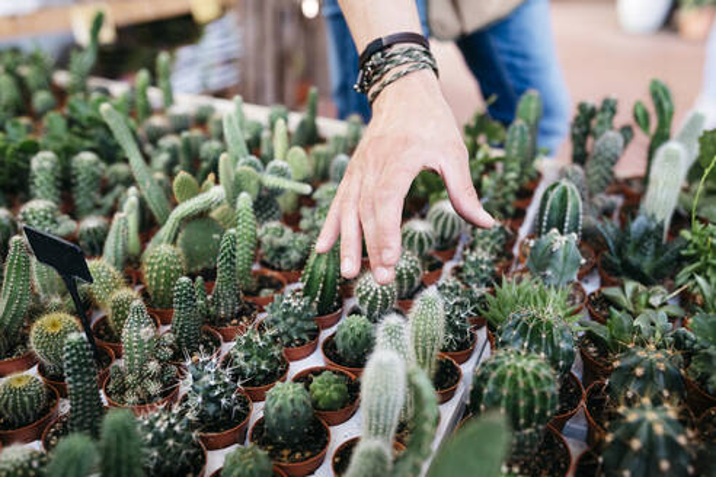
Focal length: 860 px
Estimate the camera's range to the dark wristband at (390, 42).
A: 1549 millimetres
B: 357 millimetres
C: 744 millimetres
C
